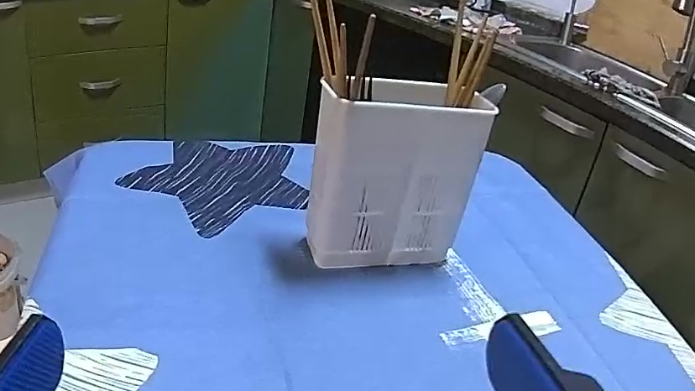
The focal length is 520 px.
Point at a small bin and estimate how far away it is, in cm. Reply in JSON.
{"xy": [398, 159], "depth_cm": 40.4}
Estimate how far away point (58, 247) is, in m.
0.439
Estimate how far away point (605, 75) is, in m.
0.867
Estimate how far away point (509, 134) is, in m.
1.040
